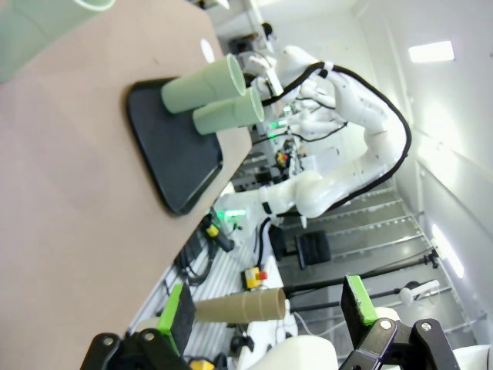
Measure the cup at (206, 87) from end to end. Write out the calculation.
Real size: about 17.9 cm
Edge pixels: (165, 107), (242, 71)
Size in the image = sqrt((242 - 165)^2 + (107 - 71)^2) = 85 px
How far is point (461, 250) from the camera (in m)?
2.914
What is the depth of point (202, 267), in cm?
85.1
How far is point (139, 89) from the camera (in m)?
0.472
